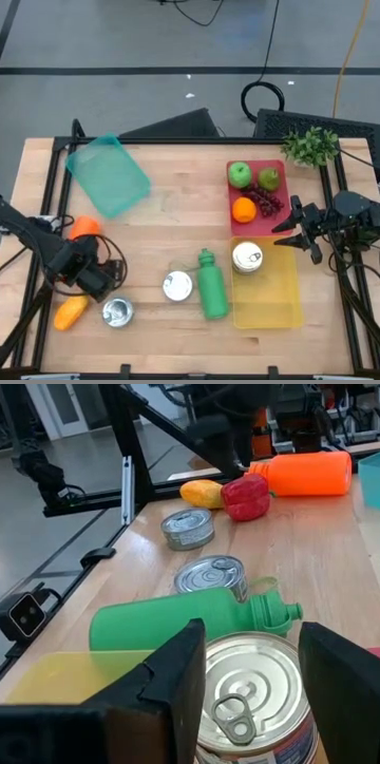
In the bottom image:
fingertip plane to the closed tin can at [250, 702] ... 0.060 meters.
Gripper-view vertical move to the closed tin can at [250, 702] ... Down.
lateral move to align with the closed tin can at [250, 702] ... 0.008 meters right.
